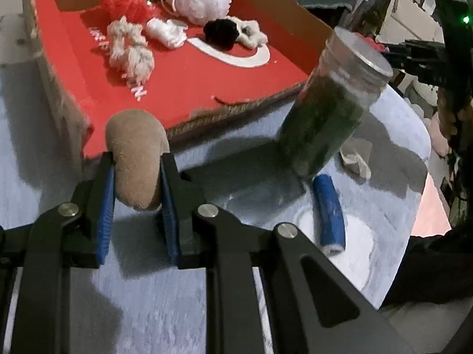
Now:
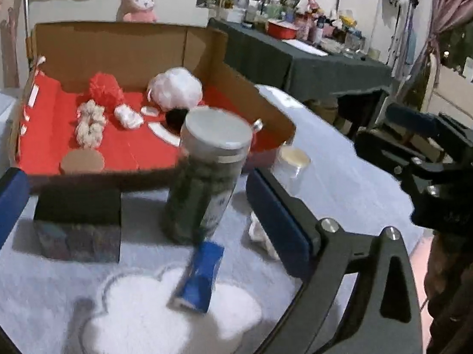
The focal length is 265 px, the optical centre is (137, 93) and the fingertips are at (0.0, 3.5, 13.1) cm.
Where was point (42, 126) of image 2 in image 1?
[66, 61]
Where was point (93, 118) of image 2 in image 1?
[131, 40]
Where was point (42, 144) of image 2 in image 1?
[81, 87]
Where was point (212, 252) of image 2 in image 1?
[329, 186]
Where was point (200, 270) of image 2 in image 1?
[333, 209]
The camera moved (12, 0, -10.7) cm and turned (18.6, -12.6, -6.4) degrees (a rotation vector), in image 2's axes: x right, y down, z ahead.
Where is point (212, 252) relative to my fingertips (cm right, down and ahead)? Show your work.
In image 1: (329, 186)
Lens distortion: too large to triangulate
Depth by eye ≈ 20.6 cm
Right of the camera ≈ 7.0 cm
Down from the camera ≈ 14.7 cm
Offset = (right, down, depth) - fingertips = (7.0, 14.7, 20.6) - (0.0, 3.5, 13.1) = (7.0, 11.2, 7.5) cm
Would closing now pinch that exact spot? no
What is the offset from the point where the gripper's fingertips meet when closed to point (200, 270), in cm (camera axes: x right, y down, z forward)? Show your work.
In image 1: (333, 209)
Lens distortion: too large to triangulate
Depth by eye ≈ 18.5 cm
Right of the camera ≈ 5.4 cm
Down from the camera ≈ 15.2 cm
Offset = (right, down, depth) - fingertips = (5.4, 15.2, 18.5) - (0.0, 3.5, 13.1) = (5.4, 11.7, 5.4) cm
Would closing now pinch that exact spot? no
